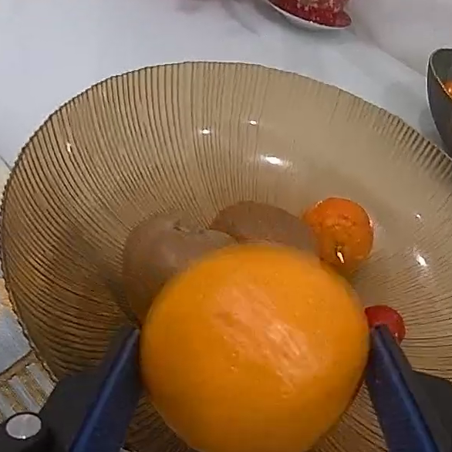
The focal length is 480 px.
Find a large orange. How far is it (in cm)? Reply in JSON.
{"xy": [253, 342], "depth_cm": 9.6}
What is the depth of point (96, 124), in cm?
24.5
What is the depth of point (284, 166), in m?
0.32
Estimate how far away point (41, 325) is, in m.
0.17
